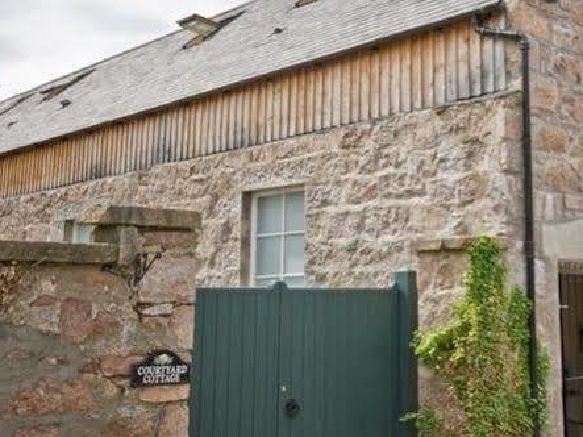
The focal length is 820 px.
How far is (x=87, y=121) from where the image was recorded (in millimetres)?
14116

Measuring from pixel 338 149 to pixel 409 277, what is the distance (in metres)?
2.00

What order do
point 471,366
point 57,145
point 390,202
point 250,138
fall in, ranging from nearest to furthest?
1. point 471,366
2. point 390,202
3. point 250,138
4. point 57,145

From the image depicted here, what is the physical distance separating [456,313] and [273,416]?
1.68 metres

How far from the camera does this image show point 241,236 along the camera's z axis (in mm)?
10310

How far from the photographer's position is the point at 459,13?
24.8ft

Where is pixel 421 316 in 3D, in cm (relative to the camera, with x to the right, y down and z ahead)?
(116, 87, 733)

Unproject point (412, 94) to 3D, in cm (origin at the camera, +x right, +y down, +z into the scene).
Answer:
(120, -124, 809)

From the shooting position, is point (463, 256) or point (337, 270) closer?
point (463, 256)

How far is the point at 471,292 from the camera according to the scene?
679cm

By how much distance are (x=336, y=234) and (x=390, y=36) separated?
2199 mm

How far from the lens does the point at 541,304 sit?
7040mm

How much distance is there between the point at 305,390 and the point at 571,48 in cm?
408

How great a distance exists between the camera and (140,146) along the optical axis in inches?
492

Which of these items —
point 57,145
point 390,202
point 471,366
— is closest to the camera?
point 471,366

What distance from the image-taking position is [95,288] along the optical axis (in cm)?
545

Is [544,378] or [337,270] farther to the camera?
[337,270]

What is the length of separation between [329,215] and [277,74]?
6.58ft

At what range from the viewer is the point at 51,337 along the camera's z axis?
530 centimetres

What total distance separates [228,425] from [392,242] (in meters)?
2.58

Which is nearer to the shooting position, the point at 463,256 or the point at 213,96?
the point at 463,256

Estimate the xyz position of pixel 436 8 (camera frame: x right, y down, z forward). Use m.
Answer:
(1.48, -2.16, 8.26)

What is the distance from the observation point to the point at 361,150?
8.66 meters
